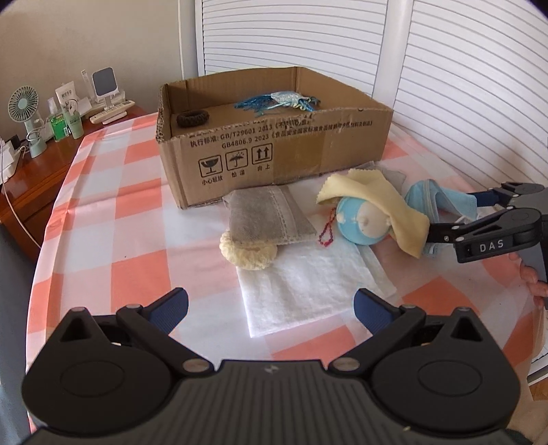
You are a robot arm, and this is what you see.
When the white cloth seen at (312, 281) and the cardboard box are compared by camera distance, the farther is the cardboard box.
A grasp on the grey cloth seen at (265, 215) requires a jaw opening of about 0.061 meters.
